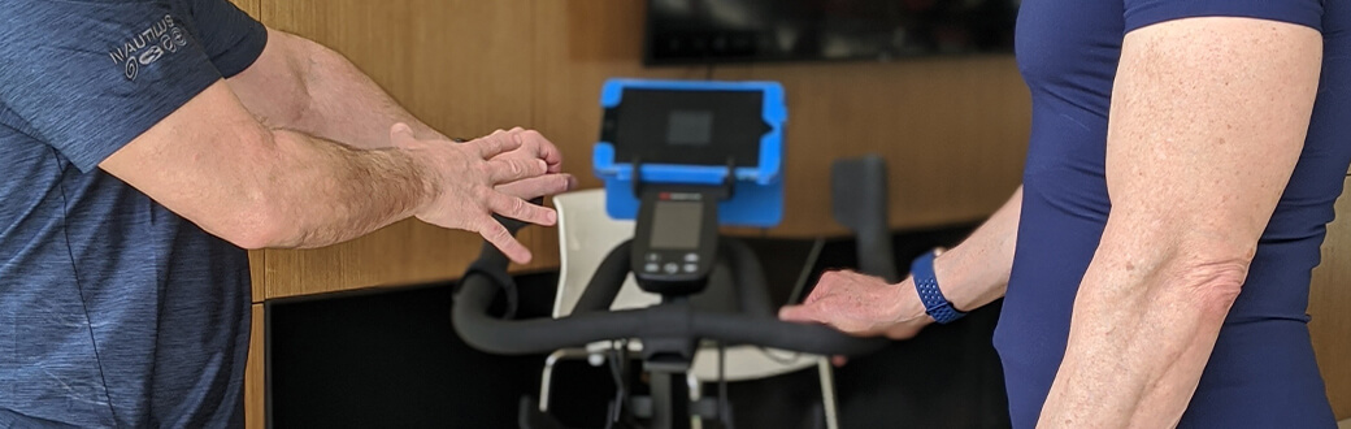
Looking at this picture, how long is the bike handlebar near (638, 321), in feet? Leave out the unit. Answer: 1.6
For this image, determine the depth of the bike handlebar near (638, 321). [feet] Leave out the unit. Answer: 7.3
